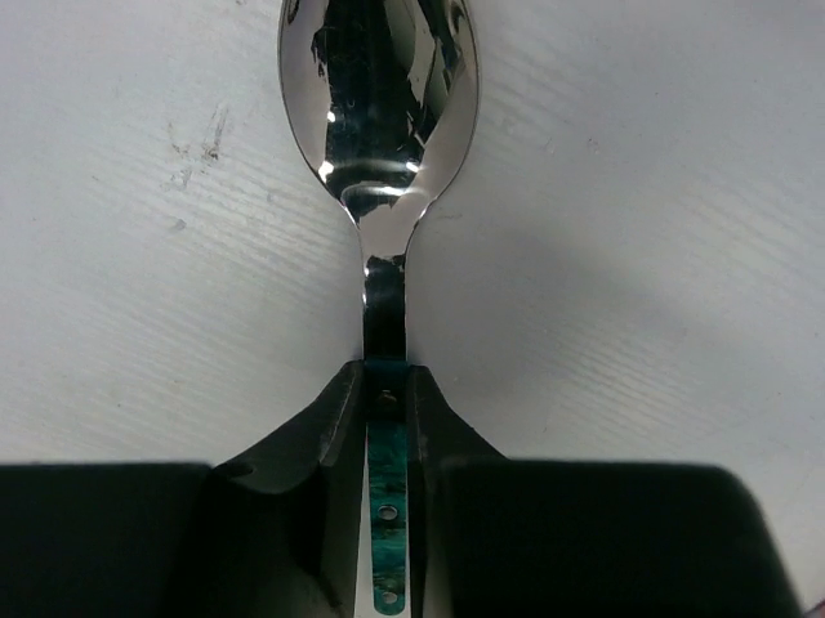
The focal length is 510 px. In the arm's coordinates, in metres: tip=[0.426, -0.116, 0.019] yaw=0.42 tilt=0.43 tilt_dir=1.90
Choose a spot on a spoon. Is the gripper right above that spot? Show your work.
Spoon: pixel (379, 74)
Where the gripper would land: (388, 374)
Offset right in the image: about -0.001 m
Offset up in the image: about 0.081 m
Image right, in the arm's axes = (cos(yaw), sin(yaw)) = (cos(0.42), sin(0.42)) = (0.913, 0.408)
Image up, in the arm's axes = (-sin(yaw), cos(yaw)) = (-0.408, 0.913)
Move = offset right * image right + offset up * image up = -0.001 * (0.913, 0.408) + 0.081 * (-0.408, 0.913) = (-0.034, 0.074) m
Goal = tip + move = (0.426, -0.116) + (-0.034, 0.074) = (0.392, -0.042) m
Length of the move = sqrt((-0.034)^2 + 0.074^2) = 0.081 m
Lined up (within 0.02 m)? 0.081 >= 0.02, so no
